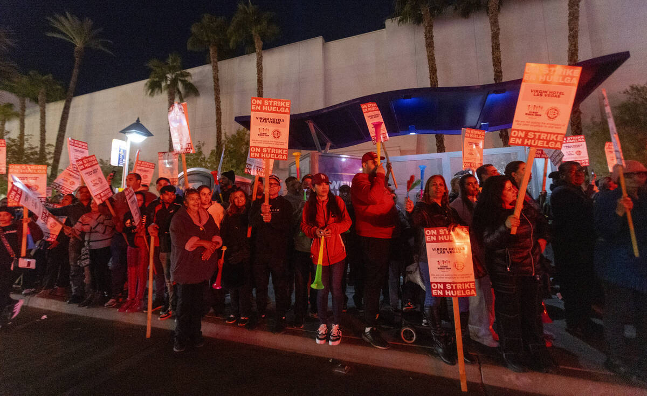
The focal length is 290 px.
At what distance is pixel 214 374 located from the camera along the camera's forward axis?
3250 mm

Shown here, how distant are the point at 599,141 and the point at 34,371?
68.8 ft

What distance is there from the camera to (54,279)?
665cm

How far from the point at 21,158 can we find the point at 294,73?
1794cm

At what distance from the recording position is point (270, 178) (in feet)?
14.9

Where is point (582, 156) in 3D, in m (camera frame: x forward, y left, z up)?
(6.20, -5.50, 0.88)

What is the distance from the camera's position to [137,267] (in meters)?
5.23

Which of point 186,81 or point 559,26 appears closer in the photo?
point 559,26

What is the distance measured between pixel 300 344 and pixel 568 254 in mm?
3728

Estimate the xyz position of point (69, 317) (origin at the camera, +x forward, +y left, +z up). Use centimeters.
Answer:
(525, 456, -215)

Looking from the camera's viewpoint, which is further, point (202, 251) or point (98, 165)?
point (98, 165)

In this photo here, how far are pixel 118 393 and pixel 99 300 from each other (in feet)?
11.0

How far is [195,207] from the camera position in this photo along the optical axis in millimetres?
3939

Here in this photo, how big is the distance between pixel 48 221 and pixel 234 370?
4.73 meters

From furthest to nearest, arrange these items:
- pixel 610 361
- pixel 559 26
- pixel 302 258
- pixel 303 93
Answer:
pixel 303 93, pixel 559 26, pixel 302 258, pixel 610 361

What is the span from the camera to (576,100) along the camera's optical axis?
23.6ft

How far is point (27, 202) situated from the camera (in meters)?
4.88

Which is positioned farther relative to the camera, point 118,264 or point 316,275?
point 118,264

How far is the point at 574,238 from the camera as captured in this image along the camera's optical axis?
381cm

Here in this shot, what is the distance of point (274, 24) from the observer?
2225 centimetres

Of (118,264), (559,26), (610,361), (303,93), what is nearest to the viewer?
(610,361)

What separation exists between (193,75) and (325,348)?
2812 cm

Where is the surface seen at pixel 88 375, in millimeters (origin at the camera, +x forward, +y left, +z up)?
(3330, 2683, -2019)
